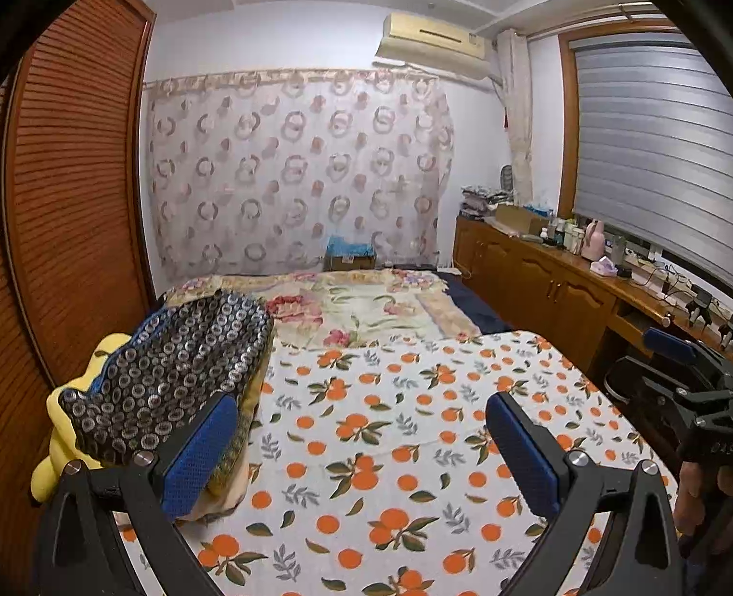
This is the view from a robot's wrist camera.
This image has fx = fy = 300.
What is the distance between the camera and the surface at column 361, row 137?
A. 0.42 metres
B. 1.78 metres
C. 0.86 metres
B
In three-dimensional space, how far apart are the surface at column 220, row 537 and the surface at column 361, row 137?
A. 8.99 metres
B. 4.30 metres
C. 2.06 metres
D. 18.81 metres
C
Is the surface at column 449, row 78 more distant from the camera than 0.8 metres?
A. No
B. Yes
B
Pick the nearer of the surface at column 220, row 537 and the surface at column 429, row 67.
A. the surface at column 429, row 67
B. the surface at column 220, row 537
B
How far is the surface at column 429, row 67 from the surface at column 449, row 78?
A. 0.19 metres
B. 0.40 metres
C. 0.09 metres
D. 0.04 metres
A
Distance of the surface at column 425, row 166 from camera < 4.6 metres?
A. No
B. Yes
B
